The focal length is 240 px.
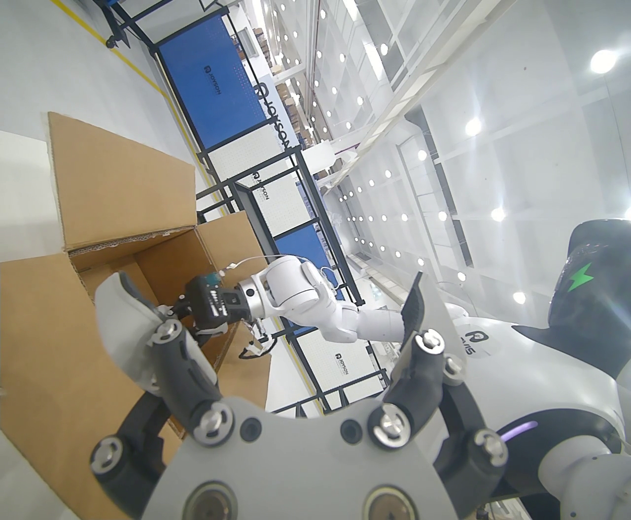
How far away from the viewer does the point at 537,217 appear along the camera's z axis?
3.624m

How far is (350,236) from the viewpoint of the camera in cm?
659.0

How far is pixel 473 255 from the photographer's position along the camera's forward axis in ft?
15.940

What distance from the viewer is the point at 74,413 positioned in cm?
15.0

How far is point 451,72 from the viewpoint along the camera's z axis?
402.0 centimetres

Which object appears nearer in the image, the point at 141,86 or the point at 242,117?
the point at 141,86

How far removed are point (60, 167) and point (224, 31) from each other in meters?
3.853

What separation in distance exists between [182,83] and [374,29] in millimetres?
3685

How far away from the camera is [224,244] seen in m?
0.525

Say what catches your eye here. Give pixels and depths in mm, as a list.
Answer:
- box (114, 196): 267 mm

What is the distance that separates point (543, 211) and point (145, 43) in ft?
20.282

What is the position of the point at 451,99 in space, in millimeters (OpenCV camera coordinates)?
(2798, -3078, 4199)

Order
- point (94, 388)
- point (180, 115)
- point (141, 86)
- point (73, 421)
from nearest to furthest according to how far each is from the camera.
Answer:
point (73, 421) < point (94, 388) < point (141, 86) < point (180, 115)

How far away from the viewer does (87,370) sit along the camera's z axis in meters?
0.177

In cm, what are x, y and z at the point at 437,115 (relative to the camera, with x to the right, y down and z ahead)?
(270.8, -296.8, 454.9)

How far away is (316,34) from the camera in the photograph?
14.659 feet

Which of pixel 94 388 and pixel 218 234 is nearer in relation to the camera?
pixel 94 388

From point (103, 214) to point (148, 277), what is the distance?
29.5 cm
